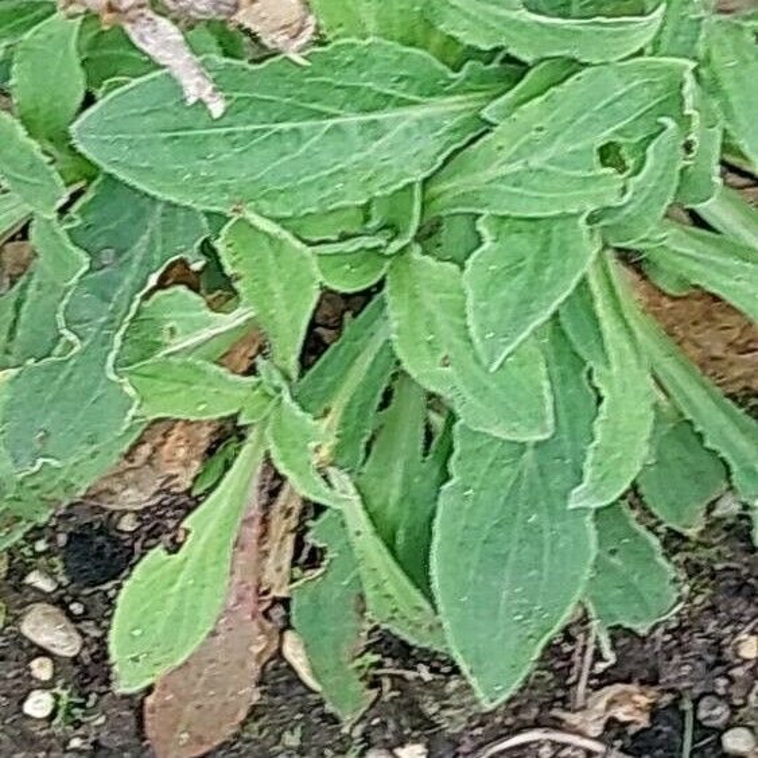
How far should the jaws open to grab the dried brown leaf near (613,708)? I need it in cm.
=> 1.2 centimetres
Could a parallel gripper set to 6 centimetres close around the green leaf near (292,129)?
[1] Yes
[2] No
=> [1] Yes
Find the depth of the green leaf near (292,129).
[1] 11.0 centimetres
[2] 22.9 centimetres
[3] 47.8 centimetres
[4] 5.2 centimetres
=> [3] 47.8 centimetres
Does the white stone near (51,630) fit in 2 centimetres of space side to side?
[1] Yes
[2] No
=> [1] Yes
Longest visible extent of the green leaf near (292,129)?
[1] 14.0 centimetres
[2] 25.2 centimetres
[3] 45.2 centimetres
[4] 7.8 centimetres
=> [4] 7.8 centimetres
Estimate the camera's range to the dried brown leaf near (613,708).
[1] 59.4 centimetres
[2] 28.0 centimetres
=> [1] 59.4 centimetres
How long does the white stone near (51,630) measure from end to end? I need it in cm.
=> 1.6 centimetres
